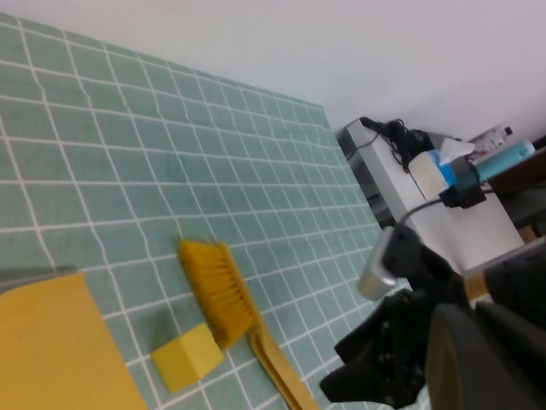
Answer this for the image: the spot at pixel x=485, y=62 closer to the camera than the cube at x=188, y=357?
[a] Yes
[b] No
b

